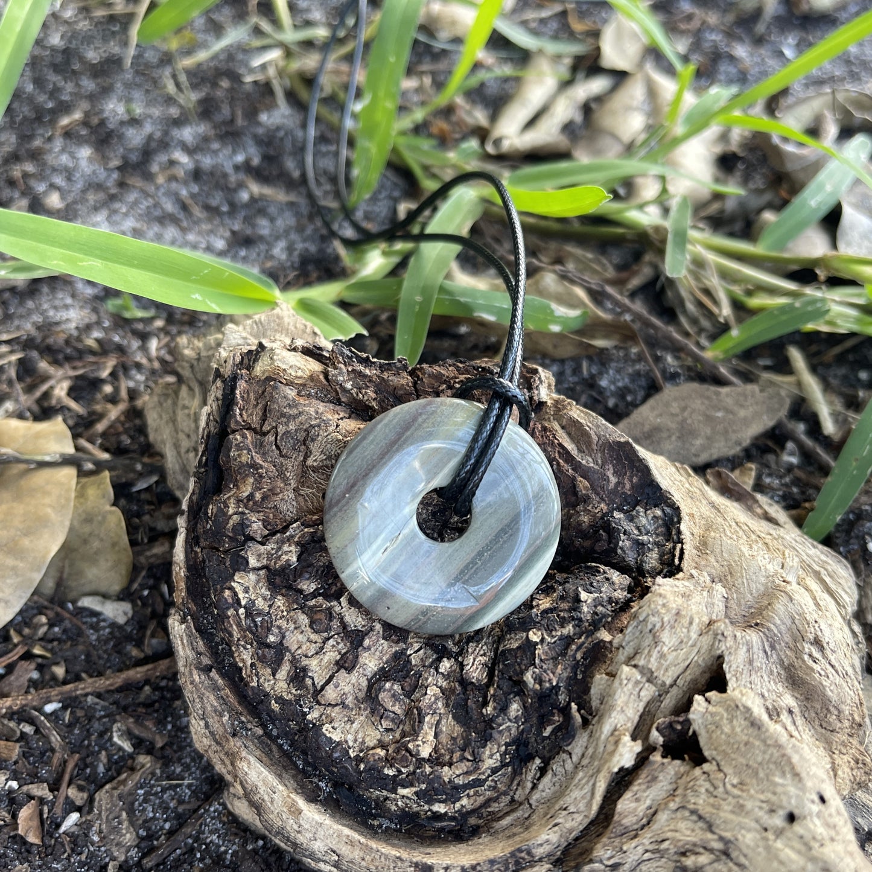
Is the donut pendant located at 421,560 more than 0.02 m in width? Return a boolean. True
